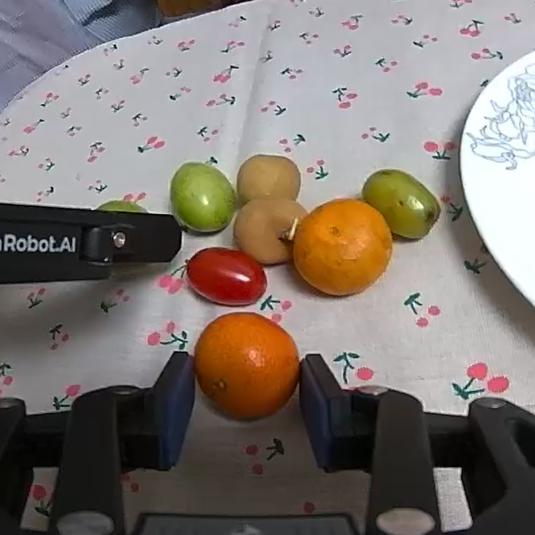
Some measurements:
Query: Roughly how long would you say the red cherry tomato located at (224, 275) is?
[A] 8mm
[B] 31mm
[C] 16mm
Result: [B]
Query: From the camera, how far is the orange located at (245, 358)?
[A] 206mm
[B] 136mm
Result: [B]
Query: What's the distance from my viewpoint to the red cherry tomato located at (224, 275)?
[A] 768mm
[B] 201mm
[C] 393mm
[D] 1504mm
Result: [B]
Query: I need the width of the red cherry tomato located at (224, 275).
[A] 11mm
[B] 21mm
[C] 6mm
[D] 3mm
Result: [B]
